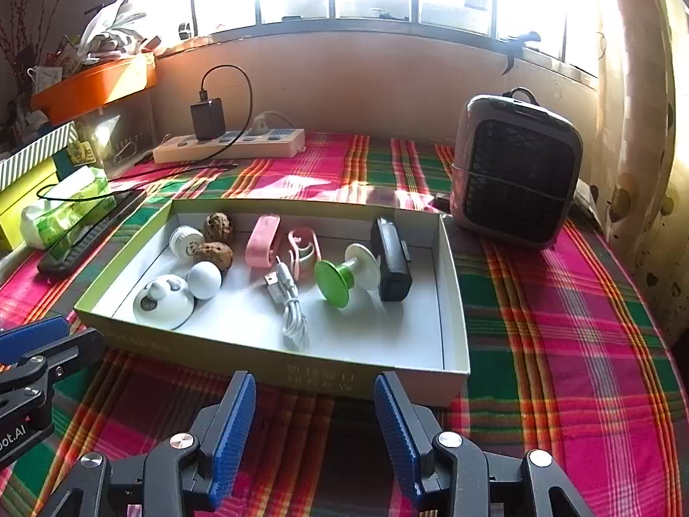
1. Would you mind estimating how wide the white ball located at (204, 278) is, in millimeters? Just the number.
25
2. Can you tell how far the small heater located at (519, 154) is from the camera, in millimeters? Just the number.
197
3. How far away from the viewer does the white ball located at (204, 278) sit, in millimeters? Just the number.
212
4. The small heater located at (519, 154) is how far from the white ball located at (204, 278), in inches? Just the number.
10.3
